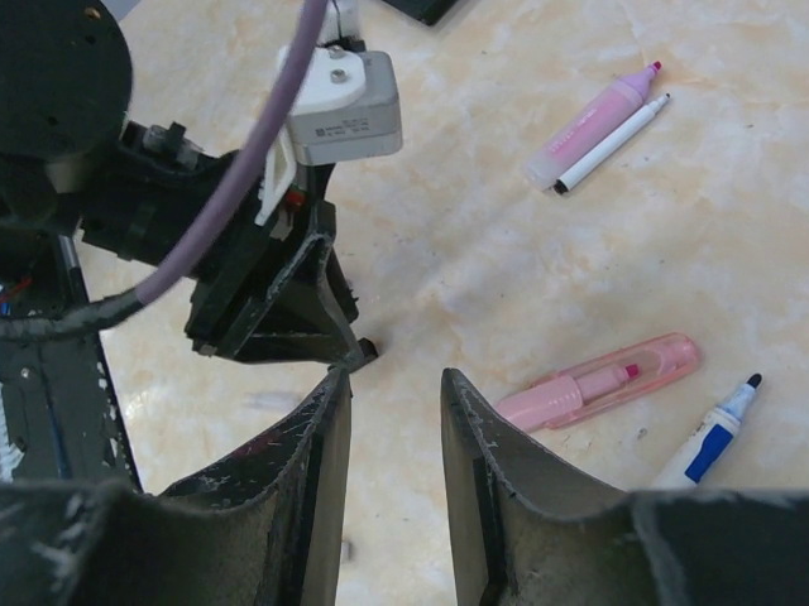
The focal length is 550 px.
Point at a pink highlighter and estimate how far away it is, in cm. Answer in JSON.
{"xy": [621, 100], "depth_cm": 32.4}
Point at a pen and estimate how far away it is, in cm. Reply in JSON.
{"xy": [703, 448], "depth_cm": 24.8}
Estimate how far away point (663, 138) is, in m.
0.320
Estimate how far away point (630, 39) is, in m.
0.351
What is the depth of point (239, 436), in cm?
38.0
